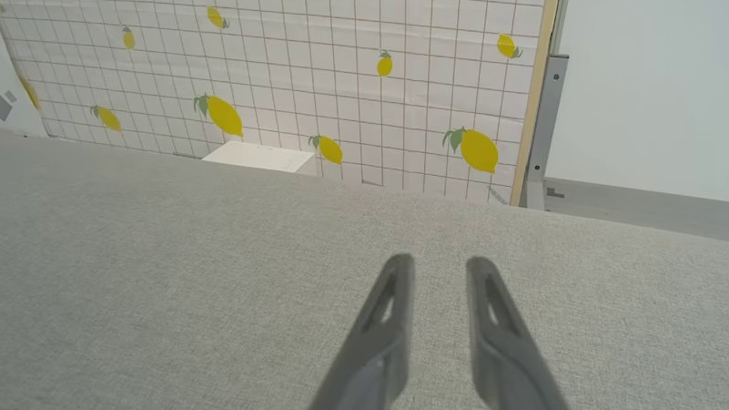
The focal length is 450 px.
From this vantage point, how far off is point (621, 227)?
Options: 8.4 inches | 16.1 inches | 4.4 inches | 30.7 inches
16.1 inches
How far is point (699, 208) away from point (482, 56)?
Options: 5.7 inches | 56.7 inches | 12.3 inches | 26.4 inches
26.4 inches
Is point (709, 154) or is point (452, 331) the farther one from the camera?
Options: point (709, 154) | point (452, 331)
point (709, 154)
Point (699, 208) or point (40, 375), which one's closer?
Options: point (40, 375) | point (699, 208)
point (40, 375)
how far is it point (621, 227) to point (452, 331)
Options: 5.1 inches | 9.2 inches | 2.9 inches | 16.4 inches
9.2 inches
